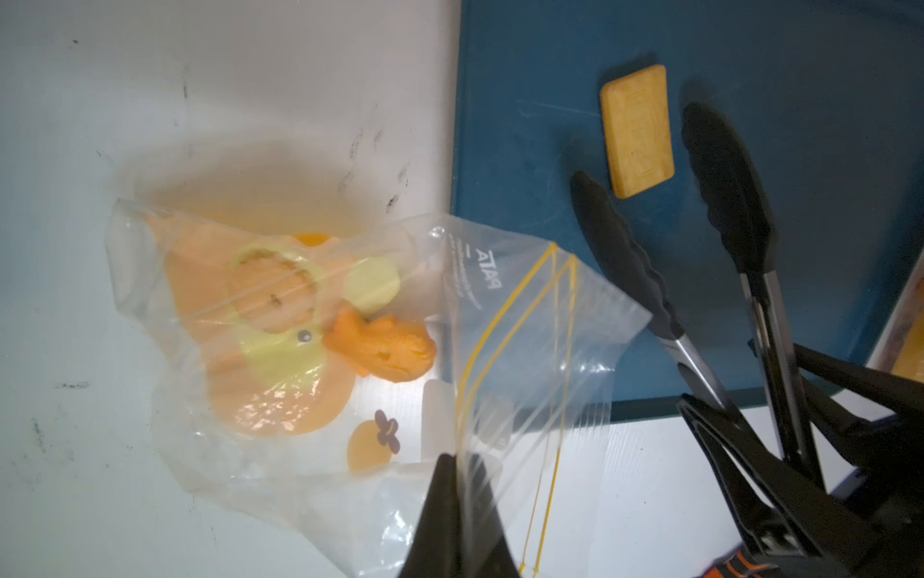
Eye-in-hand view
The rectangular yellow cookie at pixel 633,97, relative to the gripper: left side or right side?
Right

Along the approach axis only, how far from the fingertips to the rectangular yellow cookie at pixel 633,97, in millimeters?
Roughly 127 mm

